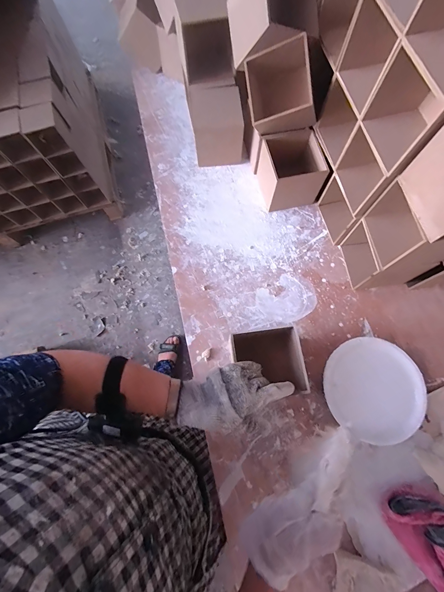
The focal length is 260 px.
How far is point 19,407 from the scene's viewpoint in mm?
264

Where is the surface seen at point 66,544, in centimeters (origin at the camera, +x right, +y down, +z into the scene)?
(-10.3, 16.4, 17.4)

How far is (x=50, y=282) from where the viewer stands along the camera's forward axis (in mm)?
1394

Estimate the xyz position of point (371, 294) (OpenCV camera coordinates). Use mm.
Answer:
(320, -3, 567)

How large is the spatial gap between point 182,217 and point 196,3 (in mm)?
431

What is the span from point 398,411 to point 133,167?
1.614 metres

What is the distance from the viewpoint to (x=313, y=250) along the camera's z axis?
598 mm

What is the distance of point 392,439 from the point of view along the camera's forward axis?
17.20 inches

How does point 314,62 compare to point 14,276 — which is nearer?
point 314,62

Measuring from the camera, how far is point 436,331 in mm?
544

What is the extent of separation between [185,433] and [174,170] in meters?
0.604

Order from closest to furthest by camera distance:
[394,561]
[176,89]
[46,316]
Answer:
[394,561]
[176,89]
[46,316]

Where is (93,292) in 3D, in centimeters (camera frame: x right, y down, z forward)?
(-64.6, -1.5, 133.3)

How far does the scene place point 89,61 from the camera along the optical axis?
174.0 cm

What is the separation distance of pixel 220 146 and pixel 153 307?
2.787 feet

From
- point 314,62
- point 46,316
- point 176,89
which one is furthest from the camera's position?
point 46,316

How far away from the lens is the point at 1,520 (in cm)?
16.5

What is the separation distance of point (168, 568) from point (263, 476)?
26.4cm

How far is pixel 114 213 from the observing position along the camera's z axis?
1408 mm

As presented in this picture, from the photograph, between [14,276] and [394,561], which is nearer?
[394,561]

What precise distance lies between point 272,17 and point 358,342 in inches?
21.84

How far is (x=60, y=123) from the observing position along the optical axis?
101.7 centimetres

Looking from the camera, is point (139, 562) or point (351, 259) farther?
point (351, 259)
